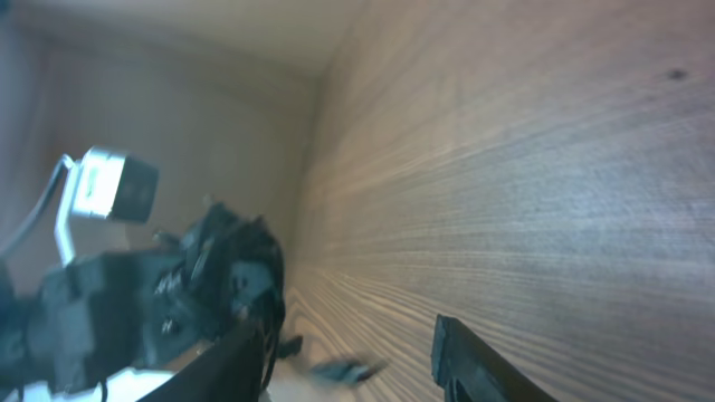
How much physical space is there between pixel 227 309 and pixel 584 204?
0.205m

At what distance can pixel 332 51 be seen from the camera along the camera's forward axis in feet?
2.801

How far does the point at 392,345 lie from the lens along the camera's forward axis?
1.144 feet

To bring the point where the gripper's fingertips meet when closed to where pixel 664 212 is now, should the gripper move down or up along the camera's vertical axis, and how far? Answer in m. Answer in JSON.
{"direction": "up", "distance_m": 0.029}

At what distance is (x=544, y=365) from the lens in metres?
0.197

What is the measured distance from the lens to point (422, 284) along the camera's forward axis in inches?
12.71

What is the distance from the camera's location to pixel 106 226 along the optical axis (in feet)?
0.712

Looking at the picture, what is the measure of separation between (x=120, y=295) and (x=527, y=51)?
0.302m

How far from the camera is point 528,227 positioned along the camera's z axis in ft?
0.743

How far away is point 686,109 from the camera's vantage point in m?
0.159

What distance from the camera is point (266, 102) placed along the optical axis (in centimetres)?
92.8

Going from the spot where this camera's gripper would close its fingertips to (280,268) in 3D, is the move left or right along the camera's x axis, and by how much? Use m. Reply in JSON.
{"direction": "left", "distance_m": 0.045}

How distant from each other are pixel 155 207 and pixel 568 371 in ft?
2.796

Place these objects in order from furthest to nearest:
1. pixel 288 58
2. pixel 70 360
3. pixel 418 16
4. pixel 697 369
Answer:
1. pixel 288 58
2. pixel 418 16
3. pixel 70 360
4. pixel 697 369

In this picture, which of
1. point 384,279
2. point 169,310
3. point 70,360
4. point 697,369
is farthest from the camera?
point 384,279

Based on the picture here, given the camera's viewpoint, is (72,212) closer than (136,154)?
Yes

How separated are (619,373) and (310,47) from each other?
2.763ft

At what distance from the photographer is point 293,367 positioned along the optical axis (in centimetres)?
65.1

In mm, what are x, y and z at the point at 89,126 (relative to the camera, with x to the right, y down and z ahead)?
(-590, -164, 802)

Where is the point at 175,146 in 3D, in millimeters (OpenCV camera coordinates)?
(-420, -126, 851)

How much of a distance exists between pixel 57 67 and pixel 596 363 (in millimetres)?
1060

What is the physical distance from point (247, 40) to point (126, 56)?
0.922 feet

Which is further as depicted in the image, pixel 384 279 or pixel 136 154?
pixel 136 154

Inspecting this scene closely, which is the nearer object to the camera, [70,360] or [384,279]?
[70,360]

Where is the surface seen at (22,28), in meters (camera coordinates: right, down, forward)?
(-0.717, -0.372, 0.780)

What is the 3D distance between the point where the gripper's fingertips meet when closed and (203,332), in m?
0.135

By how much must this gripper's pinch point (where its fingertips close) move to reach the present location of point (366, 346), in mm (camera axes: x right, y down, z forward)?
(15, 127, 304)
